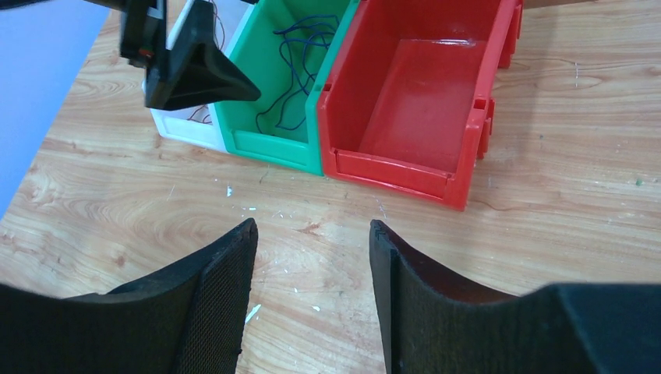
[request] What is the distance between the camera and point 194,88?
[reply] 236 millimetres
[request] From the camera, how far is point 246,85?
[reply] 247 millimetres
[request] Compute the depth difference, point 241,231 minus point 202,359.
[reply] 40 millimetres
